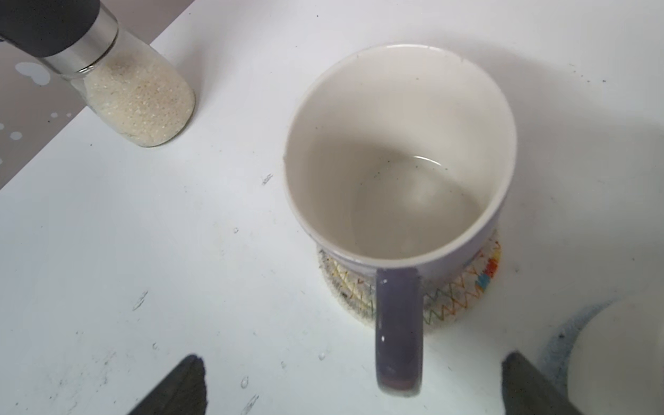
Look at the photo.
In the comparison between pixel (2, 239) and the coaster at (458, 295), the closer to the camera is the coaster at (458, 295).
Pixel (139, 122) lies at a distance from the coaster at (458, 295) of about 23.9 centimeters.
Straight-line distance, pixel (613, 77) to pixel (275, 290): 24.2 centimeters.
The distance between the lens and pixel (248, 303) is 22.4 centimeters.
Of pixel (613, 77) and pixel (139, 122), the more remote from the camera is pixel (139, 122).
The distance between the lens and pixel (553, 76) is 21.8 centimeters.
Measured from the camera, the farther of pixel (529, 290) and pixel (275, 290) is pixel (275, 290).
